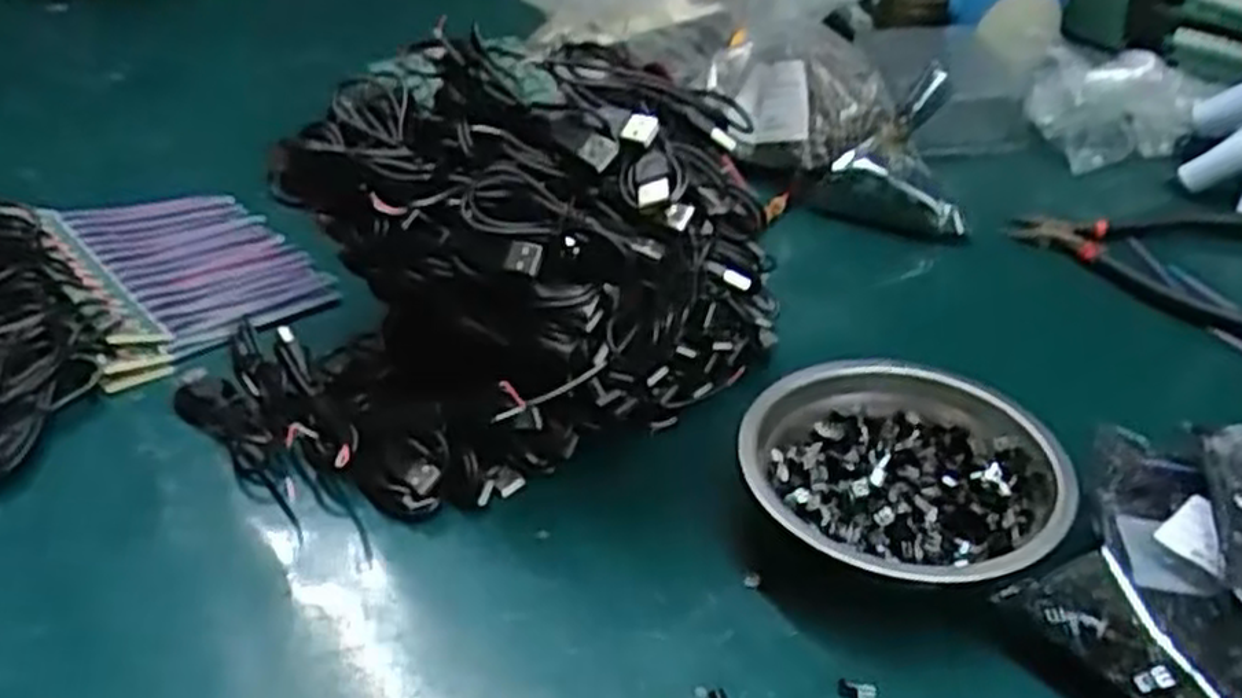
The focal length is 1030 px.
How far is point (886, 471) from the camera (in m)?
0.405
